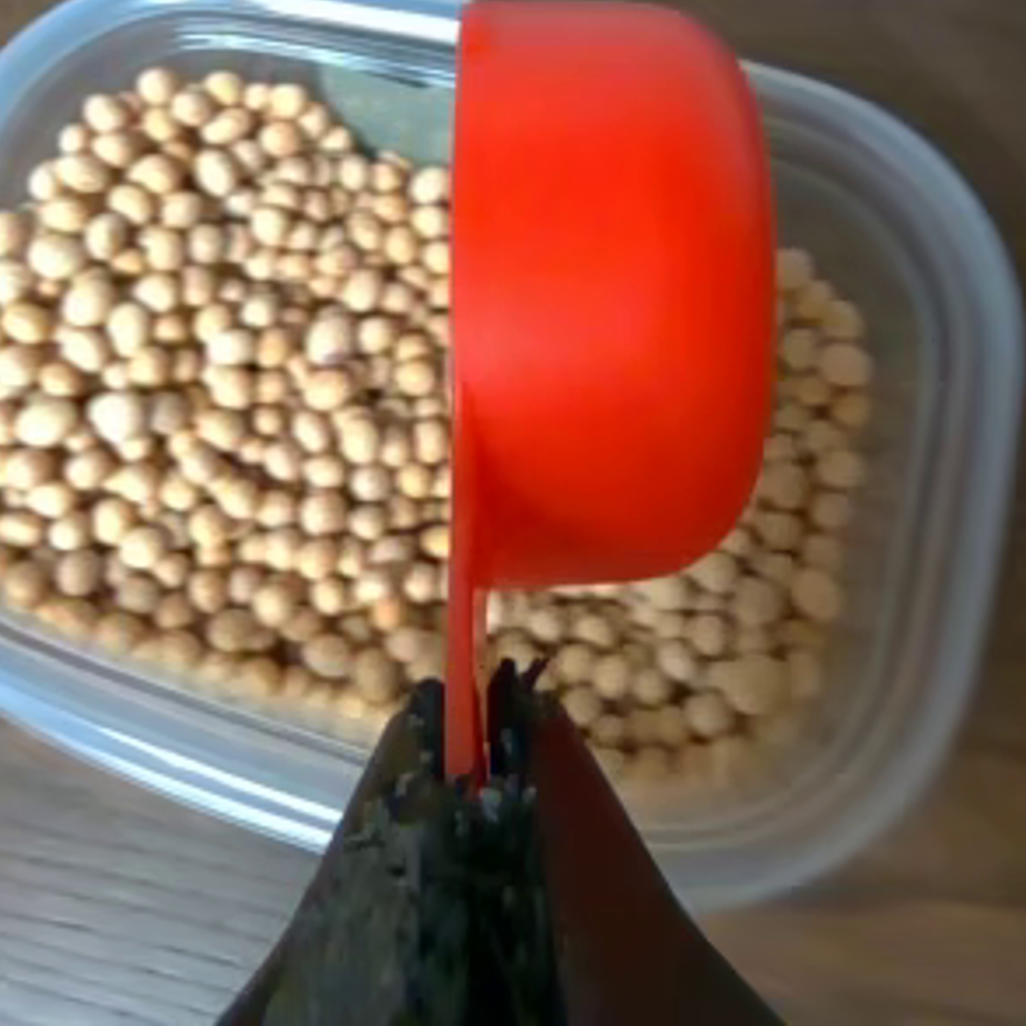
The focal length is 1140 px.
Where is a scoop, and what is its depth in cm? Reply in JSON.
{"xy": [614, 201], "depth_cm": 9.9}
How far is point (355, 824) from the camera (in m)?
0.078
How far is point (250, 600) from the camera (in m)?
0.171
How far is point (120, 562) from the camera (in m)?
0.170
